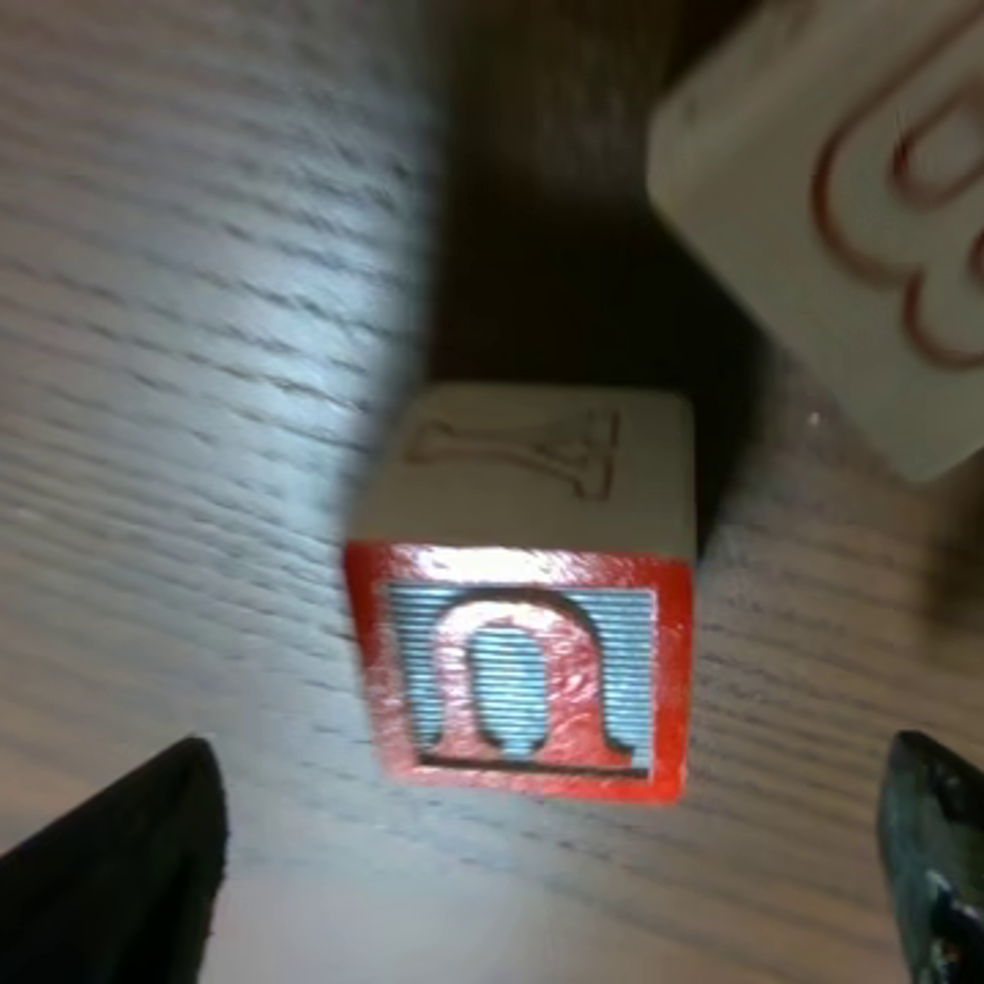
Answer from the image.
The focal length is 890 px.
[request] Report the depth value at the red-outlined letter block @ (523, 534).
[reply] 73 millimeters
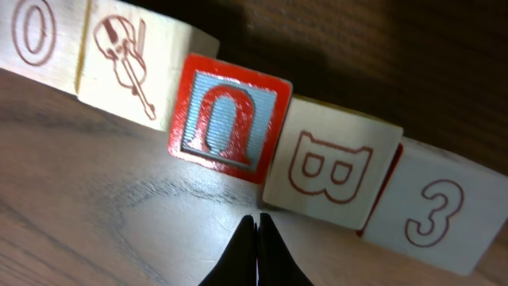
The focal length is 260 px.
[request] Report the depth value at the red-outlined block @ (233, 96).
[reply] 68 millimeters
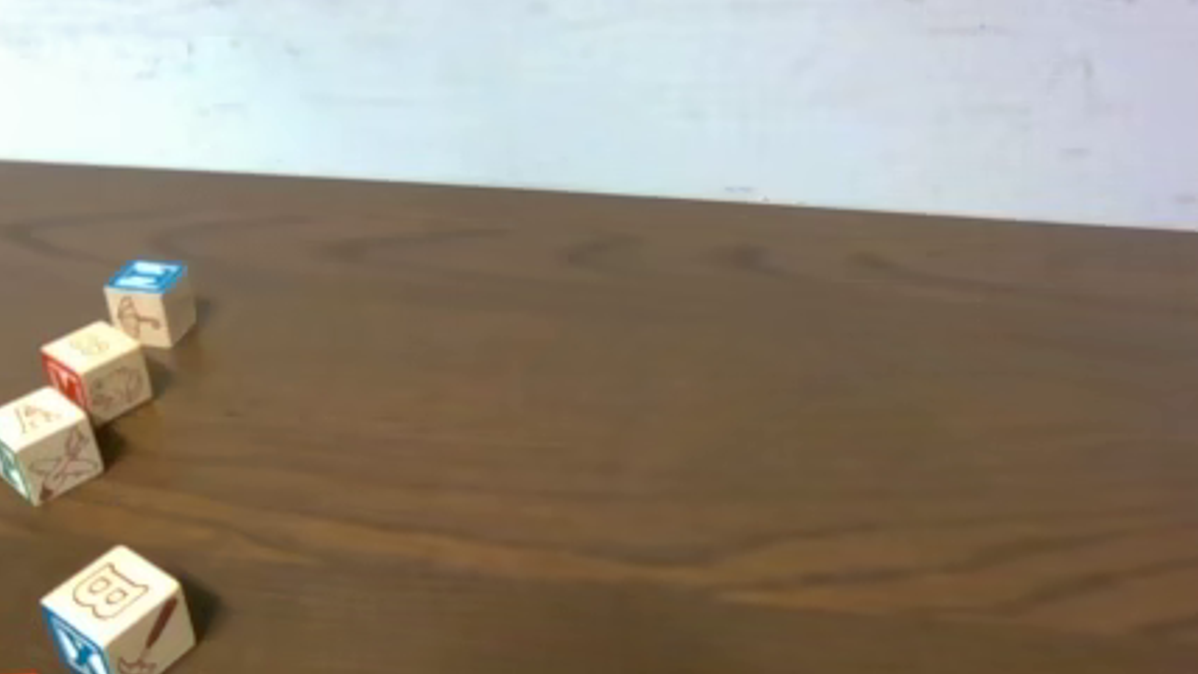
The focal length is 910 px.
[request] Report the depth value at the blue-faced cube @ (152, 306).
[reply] 413 millimeters
